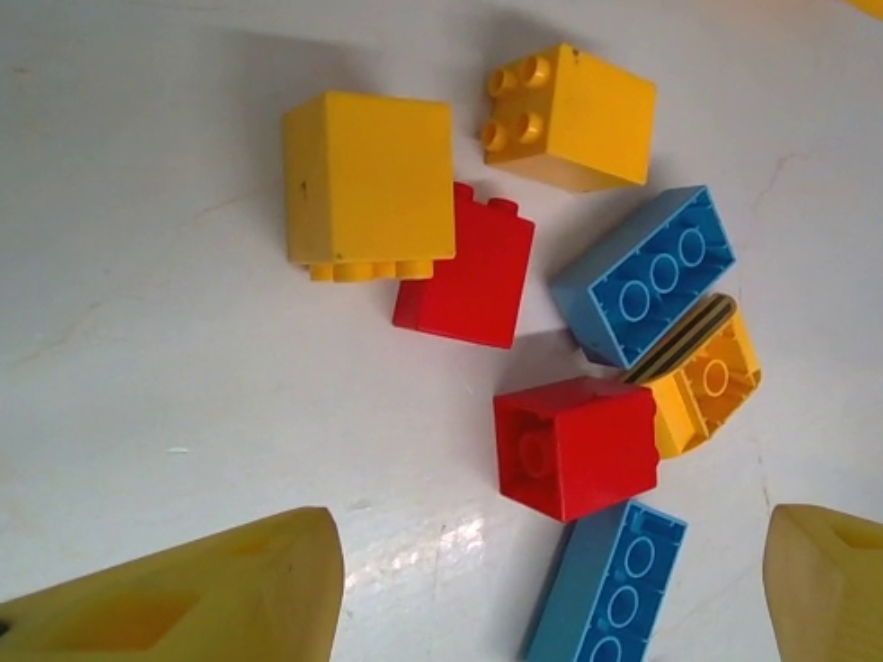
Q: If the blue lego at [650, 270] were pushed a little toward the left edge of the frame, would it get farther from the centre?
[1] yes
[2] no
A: 2
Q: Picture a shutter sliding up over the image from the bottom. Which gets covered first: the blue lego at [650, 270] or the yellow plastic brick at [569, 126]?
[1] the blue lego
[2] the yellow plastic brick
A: 1
